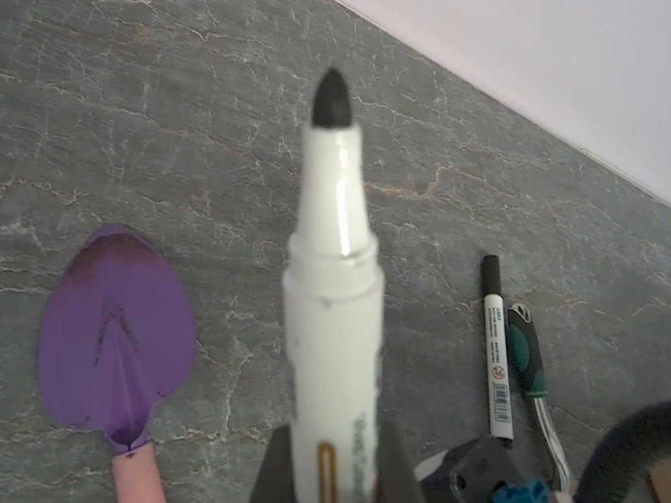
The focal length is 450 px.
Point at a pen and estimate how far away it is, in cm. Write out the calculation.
Position in the image: (323, 427)
Endpoints: (285, 336), (382, 336)
Size in pixels = 382 − 285 = 97 px
Actual size ≈ 1.2 cm
Distance = focal length × actual size / size in pixels = 450 × 1.2 / 97 = 5.6 cm
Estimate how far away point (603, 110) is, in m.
0.53
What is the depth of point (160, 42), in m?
0.33
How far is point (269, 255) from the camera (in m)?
0.30
